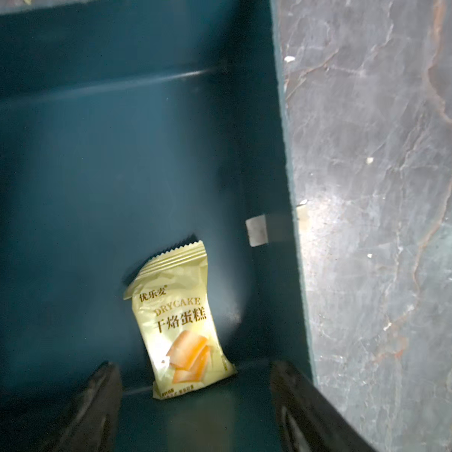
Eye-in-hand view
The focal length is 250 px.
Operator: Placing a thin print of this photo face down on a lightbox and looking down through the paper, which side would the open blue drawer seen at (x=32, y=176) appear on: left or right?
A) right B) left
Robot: A
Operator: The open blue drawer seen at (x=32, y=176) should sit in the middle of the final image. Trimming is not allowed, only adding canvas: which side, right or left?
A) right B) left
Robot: B
